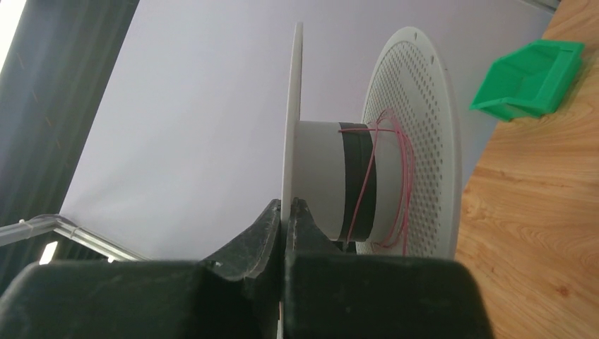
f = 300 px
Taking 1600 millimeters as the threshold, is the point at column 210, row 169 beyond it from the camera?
nope
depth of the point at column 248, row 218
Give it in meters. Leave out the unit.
0.788
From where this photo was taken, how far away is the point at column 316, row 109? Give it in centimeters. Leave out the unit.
76.1
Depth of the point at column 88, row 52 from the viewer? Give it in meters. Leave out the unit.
1.905
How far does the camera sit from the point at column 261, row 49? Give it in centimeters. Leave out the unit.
75.9
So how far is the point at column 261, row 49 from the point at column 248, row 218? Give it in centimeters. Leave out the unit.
43.2
